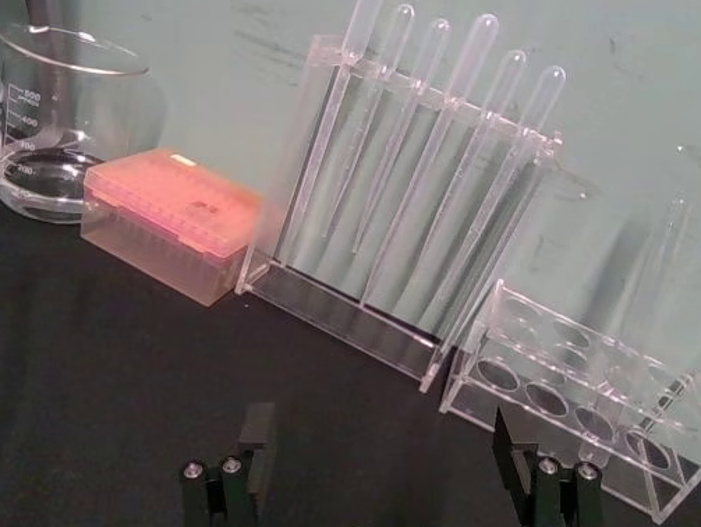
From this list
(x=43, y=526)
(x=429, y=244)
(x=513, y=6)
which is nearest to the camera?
(x=43, y=526)

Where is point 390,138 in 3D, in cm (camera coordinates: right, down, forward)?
(2.9, -8.9, 38.8)

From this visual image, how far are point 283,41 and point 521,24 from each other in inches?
6.53

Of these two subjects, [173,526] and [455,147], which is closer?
[173,526]

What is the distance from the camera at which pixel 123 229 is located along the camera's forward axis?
0.38 meters

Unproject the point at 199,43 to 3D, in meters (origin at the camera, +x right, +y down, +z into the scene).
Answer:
(-0.114, -0.167, 0.413)

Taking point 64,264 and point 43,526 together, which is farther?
point 64,264

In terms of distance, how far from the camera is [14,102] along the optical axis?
1.156 ft

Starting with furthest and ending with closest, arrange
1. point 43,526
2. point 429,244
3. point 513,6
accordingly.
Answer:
point 429,244, point 513,6, point 43,526

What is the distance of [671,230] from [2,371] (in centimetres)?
40.4

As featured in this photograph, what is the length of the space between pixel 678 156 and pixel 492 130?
118 mm

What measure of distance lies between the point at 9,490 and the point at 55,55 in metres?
0.31

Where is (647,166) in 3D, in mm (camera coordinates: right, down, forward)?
(193, -63, 348)

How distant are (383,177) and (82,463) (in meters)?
0.26

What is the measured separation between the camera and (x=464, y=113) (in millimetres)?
354

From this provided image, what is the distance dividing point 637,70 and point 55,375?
1.237ft

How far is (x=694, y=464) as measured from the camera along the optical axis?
401 mm

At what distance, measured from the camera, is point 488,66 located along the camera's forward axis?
0.35 metres

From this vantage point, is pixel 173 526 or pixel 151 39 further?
pixel 151 39

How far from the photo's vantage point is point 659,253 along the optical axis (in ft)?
1.20

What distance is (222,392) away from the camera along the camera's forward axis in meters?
0.32

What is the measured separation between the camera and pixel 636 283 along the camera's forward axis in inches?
15.02

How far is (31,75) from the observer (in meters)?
0.34
